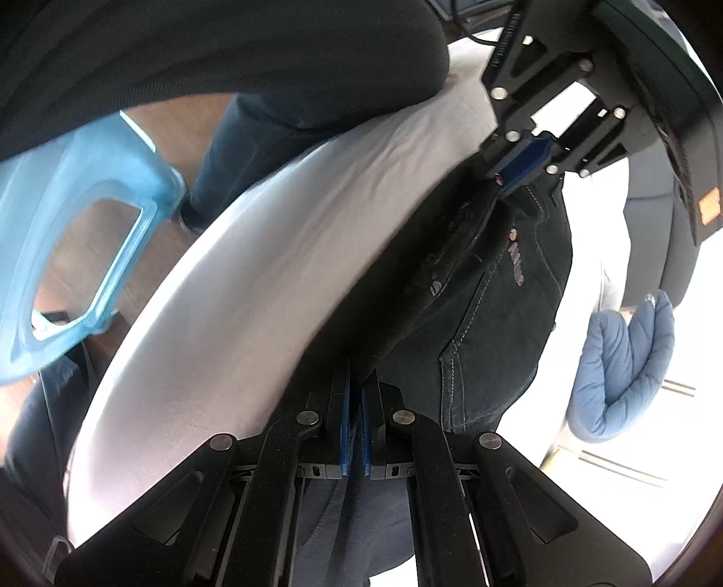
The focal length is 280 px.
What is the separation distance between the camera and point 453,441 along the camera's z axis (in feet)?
0.235

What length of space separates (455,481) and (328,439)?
0.126ft

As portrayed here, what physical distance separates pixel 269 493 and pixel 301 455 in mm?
20

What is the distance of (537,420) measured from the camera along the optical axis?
394mm

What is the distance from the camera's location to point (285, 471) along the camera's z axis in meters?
0.055

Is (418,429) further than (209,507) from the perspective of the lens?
Yes

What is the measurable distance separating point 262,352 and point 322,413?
0.037m

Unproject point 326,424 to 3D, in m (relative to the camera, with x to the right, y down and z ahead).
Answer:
(-0.010, 0.039, 0.078)

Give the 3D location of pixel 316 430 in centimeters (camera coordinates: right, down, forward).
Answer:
(-1.3, 3.9, 7.4)

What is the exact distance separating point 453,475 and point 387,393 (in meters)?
0.045

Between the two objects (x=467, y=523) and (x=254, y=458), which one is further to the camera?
(x=254, y=458)

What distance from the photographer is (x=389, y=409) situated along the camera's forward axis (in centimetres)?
8.7

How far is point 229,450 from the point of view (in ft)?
0.207

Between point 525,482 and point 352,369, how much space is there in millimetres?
76

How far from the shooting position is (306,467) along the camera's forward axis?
6.5 centimetres

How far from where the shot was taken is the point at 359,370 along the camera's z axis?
0.353 ft

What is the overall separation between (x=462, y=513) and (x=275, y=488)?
4.1 centimetres

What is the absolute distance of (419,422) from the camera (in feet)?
0.246

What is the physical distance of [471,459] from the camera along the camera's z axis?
0.065 m

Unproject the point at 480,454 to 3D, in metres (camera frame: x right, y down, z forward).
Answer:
(0.032, 0.043, 0.061)
